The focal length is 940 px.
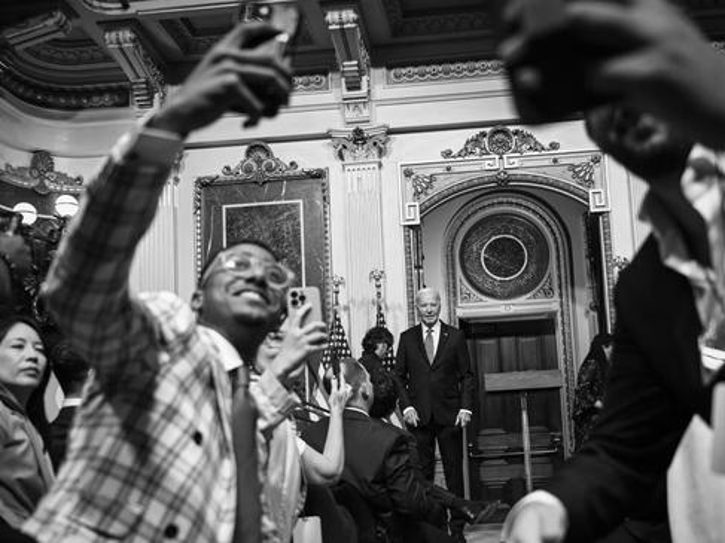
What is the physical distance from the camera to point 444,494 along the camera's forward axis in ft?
19.0

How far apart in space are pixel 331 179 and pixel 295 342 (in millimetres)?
8839

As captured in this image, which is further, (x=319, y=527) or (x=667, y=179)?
(x=319, y=527)

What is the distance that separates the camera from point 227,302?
2.21 m

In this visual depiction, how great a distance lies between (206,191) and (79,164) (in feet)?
5.74

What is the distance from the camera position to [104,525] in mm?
1661

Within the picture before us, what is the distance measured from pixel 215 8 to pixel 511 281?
5332 millimetres

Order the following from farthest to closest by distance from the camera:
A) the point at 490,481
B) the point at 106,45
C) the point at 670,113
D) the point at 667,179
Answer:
1. the point at 490,481
2. the point at 106,45
3. the point at 667,179
4. the point at 670,113

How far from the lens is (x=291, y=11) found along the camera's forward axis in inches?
58.6

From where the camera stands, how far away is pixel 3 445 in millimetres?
2845

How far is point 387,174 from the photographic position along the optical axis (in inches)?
436

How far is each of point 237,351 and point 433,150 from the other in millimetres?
9117

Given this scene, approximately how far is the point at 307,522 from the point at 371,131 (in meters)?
7.95

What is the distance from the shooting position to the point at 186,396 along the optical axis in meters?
1.81

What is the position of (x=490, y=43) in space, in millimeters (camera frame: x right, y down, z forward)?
(1497, -2663, 10951)

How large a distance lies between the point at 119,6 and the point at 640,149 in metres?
9.71

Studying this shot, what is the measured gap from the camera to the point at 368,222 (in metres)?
10.9

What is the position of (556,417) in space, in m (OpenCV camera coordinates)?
(2.73, 2.06, 13.20)

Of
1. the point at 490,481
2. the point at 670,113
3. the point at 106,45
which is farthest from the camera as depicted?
the point at 490,481

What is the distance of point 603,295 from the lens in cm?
1068

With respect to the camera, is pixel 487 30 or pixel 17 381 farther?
pixel 487 30

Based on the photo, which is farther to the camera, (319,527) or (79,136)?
(79,136)

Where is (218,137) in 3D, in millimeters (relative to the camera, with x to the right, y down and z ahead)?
(-1731, -1607, 11237)
